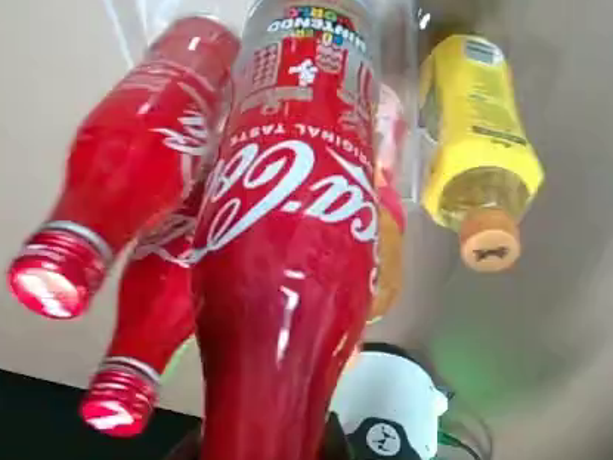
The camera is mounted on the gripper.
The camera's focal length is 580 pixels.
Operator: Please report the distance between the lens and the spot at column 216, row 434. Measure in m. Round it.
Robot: About 0.12 meters.
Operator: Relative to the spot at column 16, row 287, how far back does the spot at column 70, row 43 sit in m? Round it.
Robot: About 0.31 meters.
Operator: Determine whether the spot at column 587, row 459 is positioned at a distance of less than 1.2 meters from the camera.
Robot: Yes.
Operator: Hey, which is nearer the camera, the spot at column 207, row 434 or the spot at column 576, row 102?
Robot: The spot at column 207, row 434.
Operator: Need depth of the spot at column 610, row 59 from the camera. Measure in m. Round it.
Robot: About 0.44 meters.
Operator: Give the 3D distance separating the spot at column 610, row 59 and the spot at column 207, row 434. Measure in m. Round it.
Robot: About 0.44 meters.
